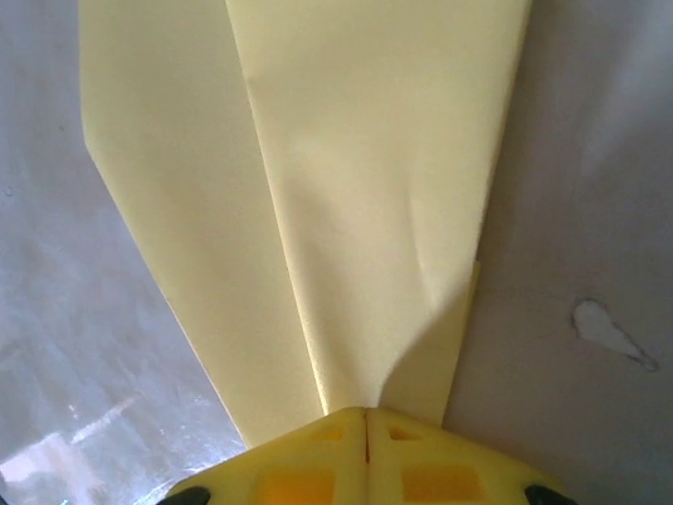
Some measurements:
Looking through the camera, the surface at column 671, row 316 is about 2 inches away.
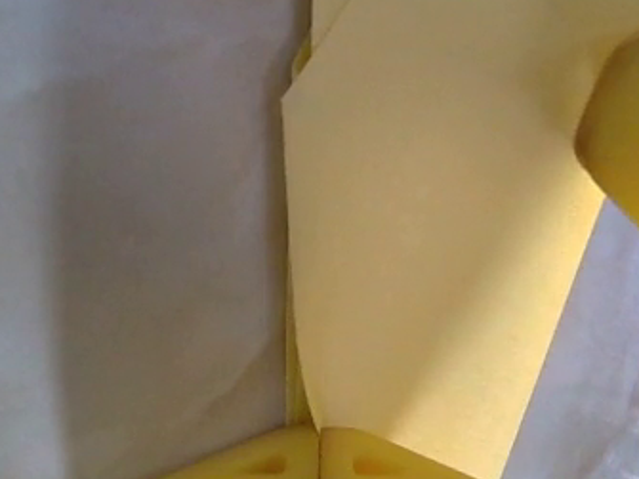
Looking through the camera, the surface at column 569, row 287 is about 5 inches away.
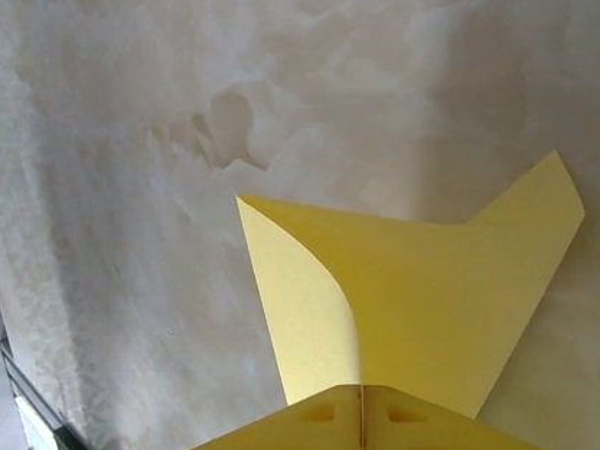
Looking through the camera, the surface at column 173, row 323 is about 11 inches away.
